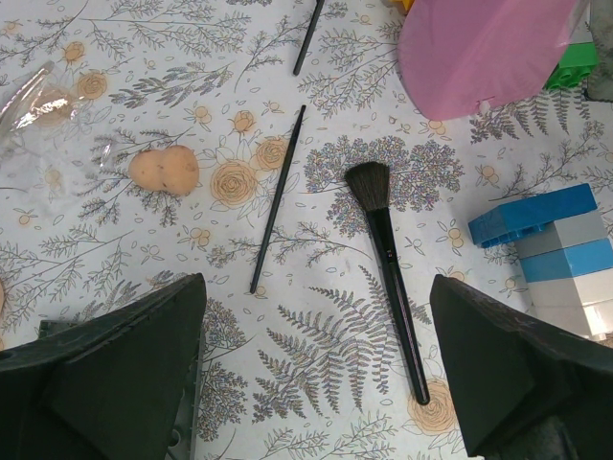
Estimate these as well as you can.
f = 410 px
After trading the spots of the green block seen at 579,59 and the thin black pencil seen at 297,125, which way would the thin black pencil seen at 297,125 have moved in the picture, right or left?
right
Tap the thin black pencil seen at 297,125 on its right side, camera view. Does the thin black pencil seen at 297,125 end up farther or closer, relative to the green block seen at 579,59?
farther
